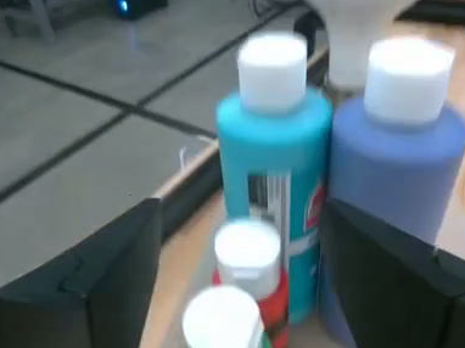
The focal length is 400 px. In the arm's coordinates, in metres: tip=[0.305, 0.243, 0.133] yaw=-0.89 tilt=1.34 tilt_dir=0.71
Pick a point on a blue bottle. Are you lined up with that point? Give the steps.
Blue bottle: at (399, 155)
Where the gripper would land if it went straight down: (259, 312)
Gap right in the picture ≈ 0.057 m
Gap up in the picture ≈ 0.035 m
Picture right, in the arm's axes = (cos(yaw), sin(yaw)) = (cos(-0.89), sin(-0.89)) = (0.629, -0.777)
Picture up, in the arm's axes = (-sin(yaw), cos(yaw)) = (0.777, 0.629)
Move = gap right × picture right + gap up × picture up = 0.057 × (0.629, -0.777) + 0.035 × (0.777, 0.629) = (0.063, -0.022) m
New position = tip + move = (0.305, 0.243) + (0.063, -0.022) = (0.368, 0.221) m
Length of the move = √(0.063² + (-0.022)²) = 0.067 m
Lined up (within 0.02 m)? 0.067 ≥ 0.02, so no
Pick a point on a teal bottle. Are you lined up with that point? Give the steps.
Teal bottle: at (273, 155)
Where the gripper would land if it went straight down: (259, 312)
Gap right in the picture ≈ 0.013 m
Gap up in the picture ≈ 0.049 m
Picture right, in the arm's axes = (cos(yaw), sin(yaw)) = (cos(-0.89), sin(-0.89)) = (0.629, -0.777)
Picture up, in the arm's axes = (-sin(yaw), cos(yaw)) = (0.777, 0.629)
Move = gap right × picture right + gap up × picture up = 0.013 × (0.629, -0.777) + 0.049 × (0.777, 0.629) = (0.046, 0.021) m
New position = tip + move = (0.305, 0.243) + (0.046, 0.021) = (0.351, 0.264) m
Length of the move = √(0.046² + 0.021²) = 0.051 m
Lined up (within 0.02 m)? 0.051 ≥ 0.02, so no
